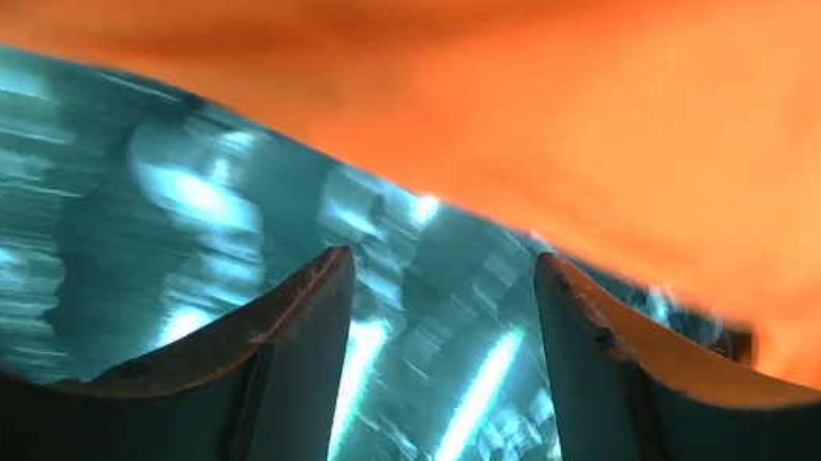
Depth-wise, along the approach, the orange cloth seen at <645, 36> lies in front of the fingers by 91 mm.
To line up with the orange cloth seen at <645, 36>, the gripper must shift right.
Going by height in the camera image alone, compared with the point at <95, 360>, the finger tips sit higher.
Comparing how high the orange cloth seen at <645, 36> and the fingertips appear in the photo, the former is higher.
